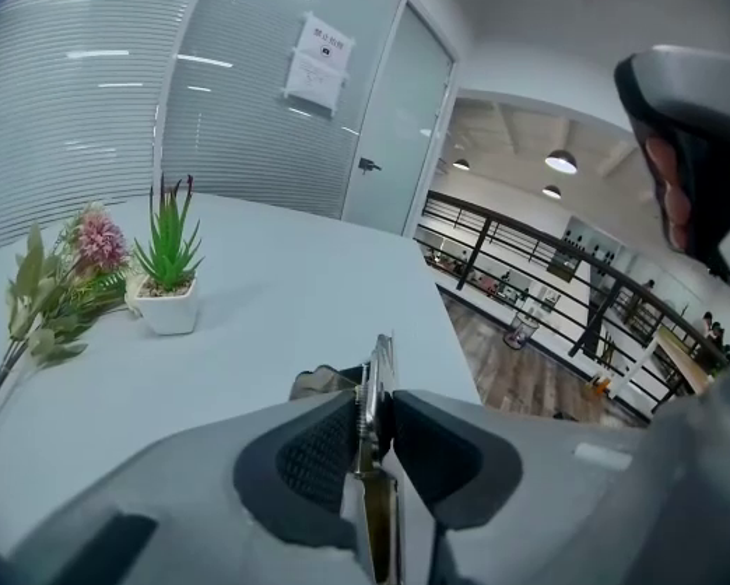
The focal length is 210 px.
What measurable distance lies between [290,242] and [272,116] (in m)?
0.857

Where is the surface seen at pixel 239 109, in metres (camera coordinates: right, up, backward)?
(-0.553, 0.791, -0.666)

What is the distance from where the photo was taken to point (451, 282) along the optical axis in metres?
2.292

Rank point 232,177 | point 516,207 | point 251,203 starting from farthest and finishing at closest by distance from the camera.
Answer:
point 516,207
point 232,177
point 251,203

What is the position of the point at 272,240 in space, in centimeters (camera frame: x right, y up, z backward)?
(-19.4, 10.9, -41.4)

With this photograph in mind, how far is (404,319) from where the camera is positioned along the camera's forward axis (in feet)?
0.914

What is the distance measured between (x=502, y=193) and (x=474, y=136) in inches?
71.68

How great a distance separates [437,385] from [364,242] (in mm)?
423

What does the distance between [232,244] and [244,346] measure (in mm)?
262

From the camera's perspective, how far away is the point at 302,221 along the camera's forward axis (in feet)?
1.930

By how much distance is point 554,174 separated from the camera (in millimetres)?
3888

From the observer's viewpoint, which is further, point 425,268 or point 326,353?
point 425,268

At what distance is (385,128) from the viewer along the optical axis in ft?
4.168

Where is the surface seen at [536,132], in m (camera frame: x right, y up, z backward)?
(3.768, 3.556, -3.147)

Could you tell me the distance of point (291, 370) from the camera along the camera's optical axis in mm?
172

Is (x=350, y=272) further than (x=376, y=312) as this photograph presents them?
Yes

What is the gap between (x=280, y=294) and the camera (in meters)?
0.262

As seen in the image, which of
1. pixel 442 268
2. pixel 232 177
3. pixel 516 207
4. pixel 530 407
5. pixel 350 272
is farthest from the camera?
pixel 516 207

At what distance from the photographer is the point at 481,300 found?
6.750ft

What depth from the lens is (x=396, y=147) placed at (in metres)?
1.461

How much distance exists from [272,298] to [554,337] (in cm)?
265.4

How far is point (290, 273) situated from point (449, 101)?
2378 millimetres

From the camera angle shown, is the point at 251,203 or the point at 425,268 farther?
the point at 251,203
